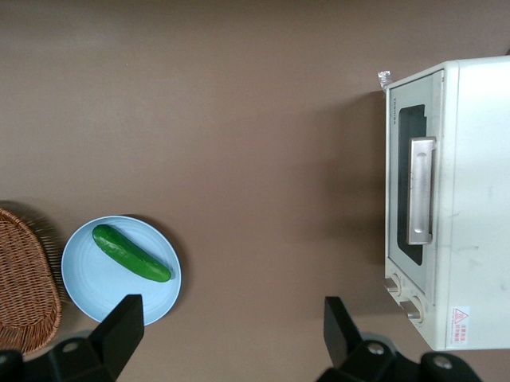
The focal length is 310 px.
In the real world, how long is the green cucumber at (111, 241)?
Roughly 6.3 in.

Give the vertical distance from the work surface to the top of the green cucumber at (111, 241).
It reaches 1.7 in.

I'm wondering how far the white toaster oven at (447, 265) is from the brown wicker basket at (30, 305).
My estimate is 28.7 in.

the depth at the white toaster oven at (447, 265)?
The camera is 14.5 in from the white toaster oven at (447, 265).

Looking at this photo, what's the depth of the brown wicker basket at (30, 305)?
Somewhere near 23.6 in.

